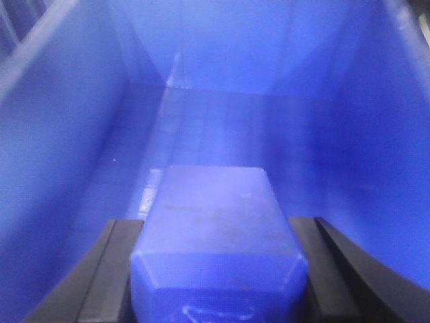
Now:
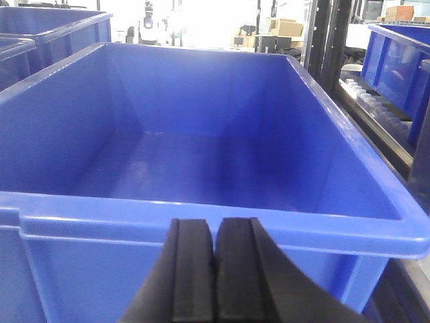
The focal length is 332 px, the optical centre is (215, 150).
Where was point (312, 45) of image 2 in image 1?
out of view
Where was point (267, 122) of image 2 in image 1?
[333, 80]
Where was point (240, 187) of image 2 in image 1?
[293, 197]
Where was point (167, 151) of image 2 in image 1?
[197, 125]
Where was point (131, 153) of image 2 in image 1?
[151, 131]
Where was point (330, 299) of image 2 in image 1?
on the gripper
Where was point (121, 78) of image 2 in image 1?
[130, 18]
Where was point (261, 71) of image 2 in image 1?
[338, 9]
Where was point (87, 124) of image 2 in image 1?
[88, 108]
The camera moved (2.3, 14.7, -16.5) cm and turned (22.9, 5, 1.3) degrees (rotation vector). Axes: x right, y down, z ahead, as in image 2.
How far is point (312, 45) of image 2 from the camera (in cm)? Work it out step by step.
In image 1: out of view, so can't triangulate
Depth ≈ 82.7 cm
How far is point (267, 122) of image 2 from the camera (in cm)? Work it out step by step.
In image 1: (333, 80)
Lens distortion: small
With the camera's turn undone = (333, 80) rotated by (-22.9, -5, -1.3) degrees = (300, 212)
Parallax in y = 212 - 122 = 90 px
Pixels from centre = 212 - 150 = 62 px
Depth = (focal length · move down - pixels from centre · move ahead) / parallax = (332 · 14.7 - 62 · (-16.5)) / 90 = (4880.4 - (-1023)) / 90 = 5903.4 / 90 = 65.6 cm
